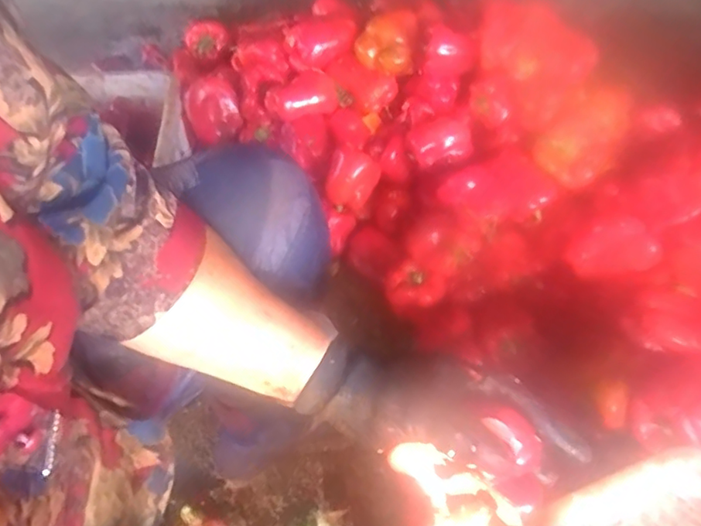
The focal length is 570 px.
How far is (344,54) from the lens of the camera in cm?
94.9

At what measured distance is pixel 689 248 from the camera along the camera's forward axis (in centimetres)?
70.7

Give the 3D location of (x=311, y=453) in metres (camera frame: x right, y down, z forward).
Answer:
(-0.051, 0.247, 0.738)

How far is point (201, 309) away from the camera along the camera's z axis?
1.154 feet

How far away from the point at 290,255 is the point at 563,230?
500 mm

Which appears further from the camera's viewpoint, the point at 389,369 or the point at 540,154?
the point at 540,154

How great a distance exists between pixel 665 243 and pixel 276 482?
57.8 centimetres

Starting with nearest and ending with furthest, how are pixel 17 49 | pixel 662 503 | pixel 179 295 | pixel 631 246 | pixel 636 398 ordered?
pixel 17 49, pixel 179 295, pixel 662 503, pixel 636 398, pixel 631 246

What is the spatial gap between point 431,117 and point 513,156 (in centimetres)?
15.1

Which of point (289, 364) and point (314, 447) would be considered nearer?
point (289, 364)

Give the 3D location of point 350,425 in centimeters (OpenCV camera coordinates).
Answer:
(0.0, 10.4, 36.4)

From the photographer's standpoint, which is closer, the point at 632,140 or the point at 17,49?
the point at 17,49

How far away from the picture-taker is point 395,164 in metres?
0.917

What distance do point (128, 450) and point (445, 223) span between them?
0.582m

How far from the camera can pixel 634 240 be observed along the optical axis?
732mm

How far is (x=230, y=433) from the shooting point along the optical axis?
2.149ft

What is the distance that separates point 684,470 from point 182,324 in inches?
16.01

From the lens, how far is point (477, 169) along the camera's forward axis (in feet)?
2.679

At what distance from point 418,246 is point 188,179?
0.479 metres

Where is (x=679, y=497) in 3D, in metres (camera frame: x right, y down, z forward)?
(0.273, 0.195, 0.473)

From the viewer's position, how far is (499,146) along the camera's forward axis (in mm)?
859

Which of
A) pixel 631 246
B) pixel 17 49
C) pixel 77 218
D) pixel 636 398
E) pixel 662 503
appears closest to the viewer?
pixel 17 49

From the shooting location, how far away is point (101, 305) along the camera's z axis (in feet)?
1.076
